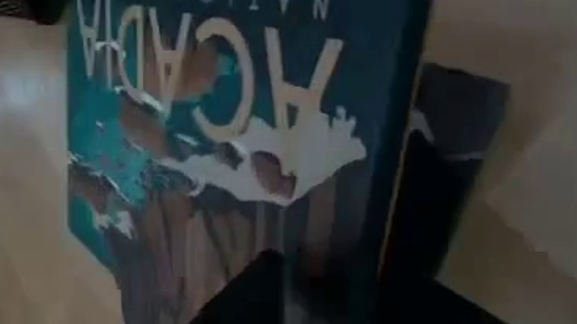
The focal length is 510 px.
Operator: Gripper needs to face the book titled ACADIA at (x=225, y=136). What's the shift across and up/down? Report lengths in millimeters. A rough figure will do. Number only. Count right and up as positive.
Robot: (-21, 27)
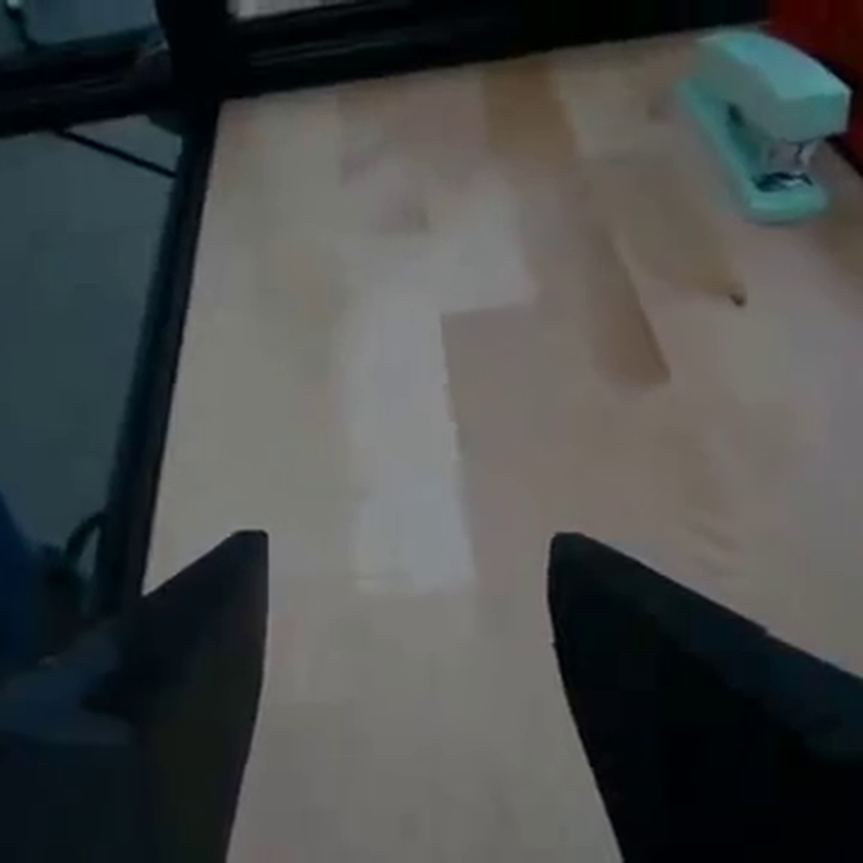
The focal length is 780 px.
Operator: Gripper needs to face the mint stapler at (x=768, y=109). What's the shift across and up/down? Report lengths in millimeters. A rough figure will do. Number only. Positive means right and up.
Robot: (177, 69)
